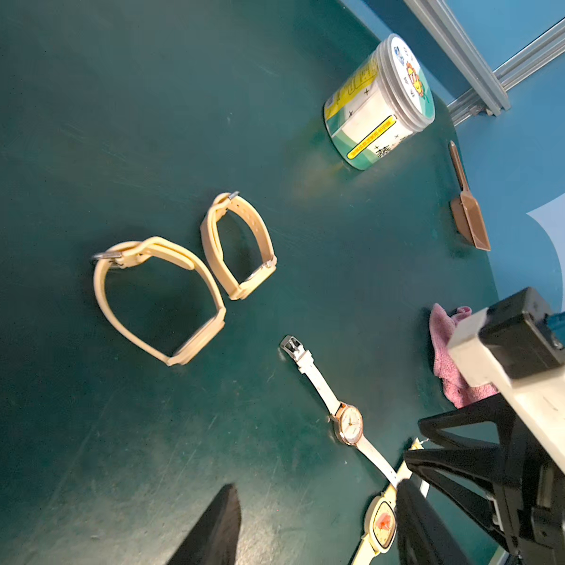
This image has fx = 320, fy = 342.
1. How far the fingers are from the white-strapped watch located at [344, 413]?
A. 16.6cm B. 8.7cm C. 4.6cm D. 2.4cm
A. 16.6cm
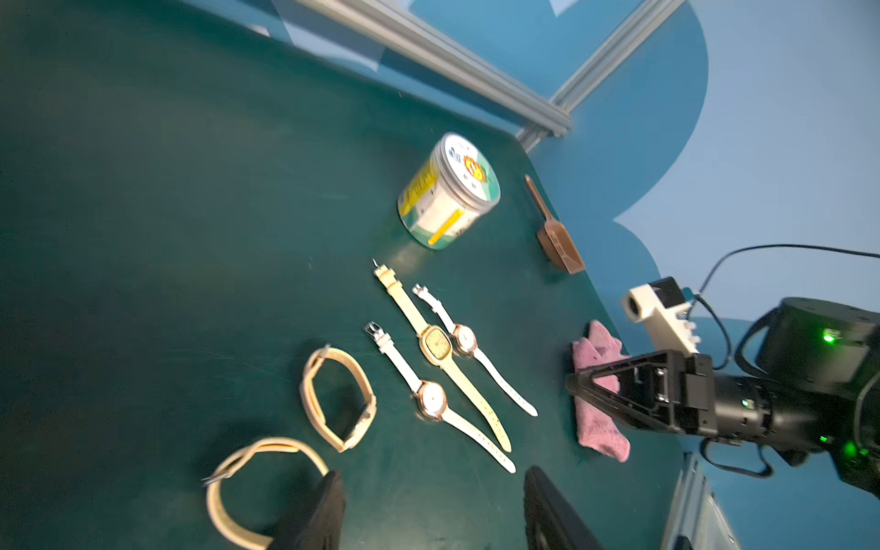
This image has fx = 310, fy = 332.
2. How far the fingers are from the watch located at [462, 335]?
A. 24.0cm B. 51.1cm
A. 24.0cm
